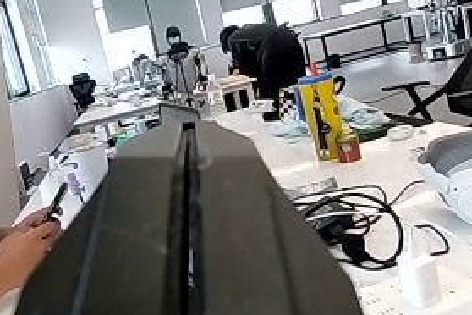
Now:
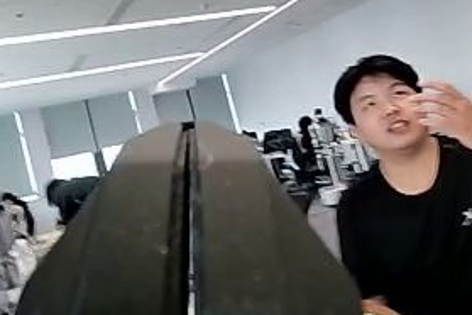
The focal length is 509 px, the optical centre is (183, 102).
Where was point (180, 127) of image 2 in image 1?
on the gripper
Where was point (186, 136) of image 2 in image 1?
on the gripper
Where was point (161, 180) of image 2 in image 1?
on the gripper
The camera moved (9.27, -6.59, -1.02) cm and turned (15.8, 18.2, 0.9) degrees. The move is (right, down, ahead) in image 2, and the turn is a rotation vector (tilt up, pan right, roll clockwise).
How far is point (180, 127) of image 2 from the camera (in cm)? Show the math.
Match in image 1: it moves with the camera, so can't triangulate
Depth by eye ≈ 9.1 cm
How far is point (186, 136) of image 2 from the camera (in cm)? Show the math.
Match in image 1: it moves with the camera, so can't triangulate
Depth by eye ≈ 9.0 cm
